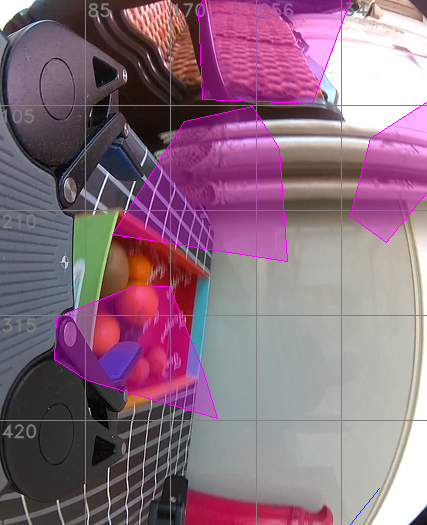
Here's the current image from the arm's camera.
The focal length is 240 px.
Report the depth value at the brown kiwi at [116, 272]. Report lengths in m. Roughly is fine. The brown kiwi at [116, 272] sits about 0.19 m away.
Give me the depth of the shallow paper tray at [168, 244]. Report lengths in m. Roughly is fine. Close to 0.27 m.
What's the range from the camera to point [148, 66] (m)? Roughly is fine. Its depth is about 0.48 m.
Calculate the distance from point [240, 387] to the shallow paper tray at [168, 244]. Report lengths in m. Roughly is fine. Roughly 0.42 m in a straight line.
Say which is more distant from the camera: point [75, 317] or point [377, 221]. Point [377, 221], I'd say.
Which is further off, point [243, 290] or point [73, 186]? That would be point [243, 290].
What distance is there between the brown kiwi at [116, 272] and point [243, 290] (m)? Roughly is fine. About 0.44 m apart.
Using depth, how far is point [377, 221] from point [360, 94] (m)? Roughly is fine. roughly 0.78 m
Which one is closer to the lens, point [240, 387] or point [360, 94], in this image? I'd say point [240, 387].
